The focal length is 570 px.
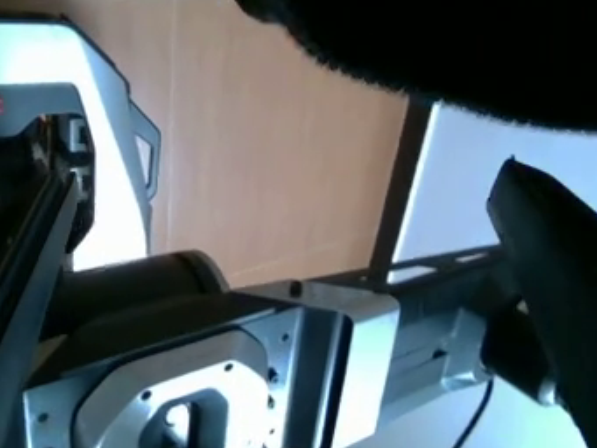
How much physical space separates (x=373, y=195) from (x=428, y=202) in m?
0.182

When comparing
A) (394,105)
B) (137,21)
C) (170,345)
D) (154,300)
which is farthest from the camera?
(394,105)

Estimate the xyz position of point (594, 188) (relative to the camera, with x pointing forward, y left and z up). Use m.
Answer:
(1.539, -0.747, 0.093)

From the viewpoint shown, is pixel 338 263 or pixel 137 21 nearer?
pixel 137 21

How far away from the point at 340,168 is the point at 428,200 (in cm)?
35.9

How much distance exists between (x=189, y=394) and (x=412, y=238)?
1755 millimetres

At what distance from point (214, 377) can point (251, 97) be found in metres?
1.148

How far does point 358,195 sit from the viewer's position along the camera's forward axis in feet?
6.227

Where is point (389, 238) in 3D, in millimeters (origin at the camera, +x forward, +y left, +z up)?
(2084, -315, -50)

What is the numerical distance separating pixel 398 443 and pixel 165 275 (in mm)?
2095

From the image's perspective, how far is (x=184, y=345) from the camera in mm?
372

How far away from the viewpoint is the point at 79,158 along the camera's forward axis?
3.308 ft

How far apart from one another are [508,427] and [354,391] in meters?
1.659

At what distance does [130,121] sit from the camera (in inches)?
39.13

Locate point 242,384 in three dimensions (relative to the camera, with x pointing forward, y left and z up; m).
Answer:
(0.402, 0.040, -0.111)

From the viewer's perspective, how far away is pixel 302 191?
1725mm

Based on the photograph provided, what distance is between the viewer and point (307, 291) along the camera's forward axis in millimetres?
450

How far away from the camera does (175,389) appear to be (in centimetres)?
36.3

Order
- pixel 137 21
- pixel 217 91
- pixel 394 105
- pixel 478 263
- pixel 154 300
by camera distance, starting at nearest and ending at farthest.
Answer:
pixel 154 300 < pixel 478 263 < pixel 137 21 < pixel 217 91 < pixel 394 105

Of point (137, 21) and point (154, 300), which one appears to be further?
point (137, 21)

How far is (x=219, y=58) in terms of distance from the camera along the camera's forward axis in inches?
52.56

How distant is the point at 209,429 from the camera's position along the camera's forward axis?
0.410 metres

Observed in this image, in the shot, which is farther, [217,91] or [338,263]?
[338,263]
